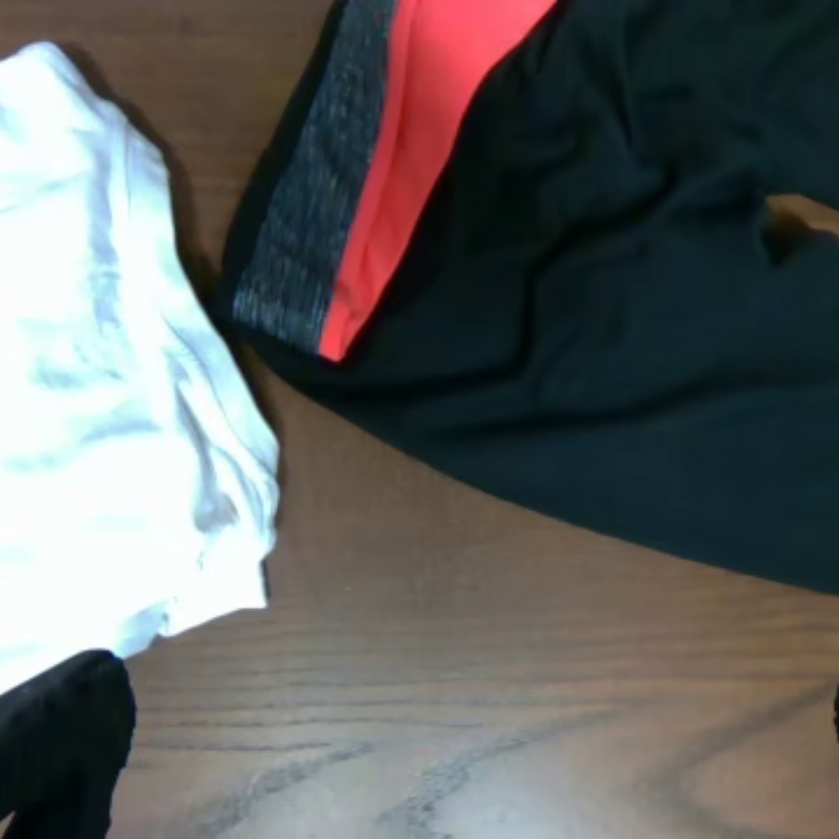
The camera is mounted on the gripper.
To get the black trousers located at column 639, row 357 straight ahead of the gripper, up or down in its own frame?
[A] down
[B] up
[A]
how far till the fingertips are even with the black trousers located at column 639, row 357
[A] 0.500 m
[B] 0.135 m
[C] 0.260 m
[C]
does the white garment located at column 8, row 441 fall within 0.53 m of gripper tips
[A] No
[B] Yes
[B]
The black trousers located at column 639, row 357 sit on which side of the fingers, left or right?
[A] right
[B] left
[A]
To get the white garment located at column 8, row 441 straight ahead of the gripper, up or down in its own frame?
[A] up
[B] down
[B]
